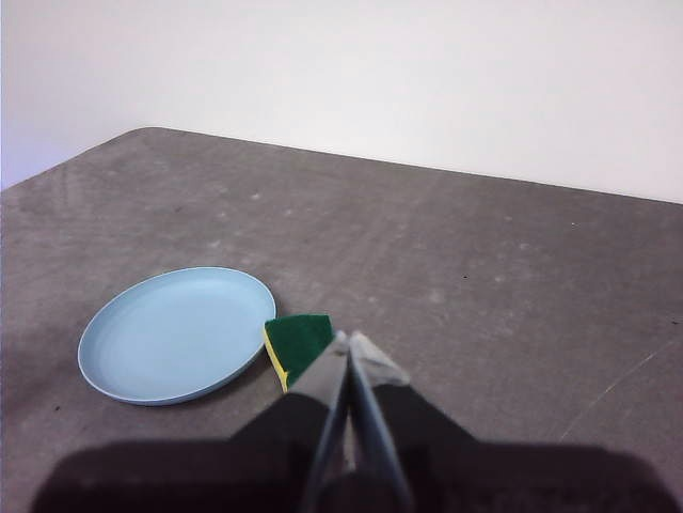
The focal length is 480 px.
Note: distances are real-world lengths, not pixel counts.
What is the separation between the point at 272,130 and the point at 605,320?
663mm

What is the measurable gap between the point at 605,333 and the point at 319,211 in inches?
16.27

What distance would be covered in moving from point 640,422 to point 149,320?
1.617 feet

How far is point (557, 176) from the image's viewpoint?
0.76m

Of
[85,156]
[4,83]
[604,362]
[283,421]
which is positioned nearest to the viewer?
[283,421]

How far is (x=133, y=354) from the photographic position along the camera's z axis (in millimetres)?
497

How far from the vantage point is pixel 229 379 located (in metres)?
0.46

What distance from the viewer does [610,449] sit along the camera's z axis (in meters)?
0.40

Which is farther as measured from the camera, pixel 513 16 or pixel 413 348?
pixel 513 16

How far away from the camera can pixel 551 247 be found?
24.82 inches

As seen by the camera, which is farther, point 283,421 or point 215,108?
point 215,108

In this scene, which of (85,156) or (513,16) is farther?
(85,156)

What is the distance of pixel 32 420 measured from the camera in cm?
44.4

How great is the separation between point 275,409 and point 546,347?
0.46 meters

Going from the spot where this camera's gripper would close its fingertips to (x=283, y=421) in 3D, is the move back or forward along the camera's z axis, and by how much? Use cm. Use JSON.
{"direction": "back", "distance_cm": 4.9}

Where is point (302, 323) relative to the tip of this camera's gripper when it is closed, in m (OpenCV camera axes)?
(-0.046, 0.040, 0.330)

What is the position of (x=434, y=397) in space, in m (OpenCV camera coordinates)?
(0.079, 0.132, 0.448)

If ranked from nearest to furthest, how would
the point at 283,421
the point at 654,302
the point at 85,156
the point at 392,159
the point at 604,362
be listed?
1. the point at 283,421
2. the point at 604,362
3. the point at 654,302
4. the point at 392,159
5. the point at 85,156

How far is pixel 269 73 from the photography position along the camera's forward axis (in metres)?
0.86

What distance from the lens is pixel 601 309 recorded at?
0.53m

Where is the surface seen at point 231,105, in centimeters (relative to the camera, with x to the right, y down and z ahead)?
(-22.9, -28.9, 93.0)

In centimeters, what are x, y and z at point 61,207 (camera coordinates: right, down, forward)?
(-45.7, -7.5, 76.5)

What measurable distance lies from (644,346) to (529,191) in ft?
1.08

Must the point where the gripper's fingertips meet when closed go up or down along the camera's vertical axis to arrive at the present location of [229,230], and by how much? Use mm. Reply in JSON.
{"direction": "up", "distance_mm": 62}

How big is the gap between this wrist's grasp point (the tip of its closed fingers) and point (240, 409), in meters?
0.35

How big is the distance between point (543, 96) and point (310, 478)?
74.2 centimetres

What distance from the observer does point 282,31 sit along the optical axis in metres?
0.81
